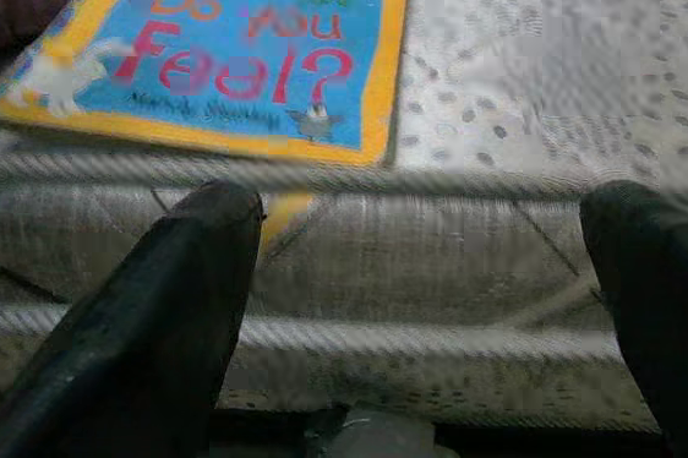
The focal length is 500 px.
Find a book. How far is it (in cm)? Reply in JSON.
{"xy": [225, 39], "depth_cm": 25.1}
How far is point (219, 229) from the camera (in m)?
0.077
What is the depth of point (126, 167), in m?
0.208
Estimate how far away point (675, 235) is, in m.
0.070
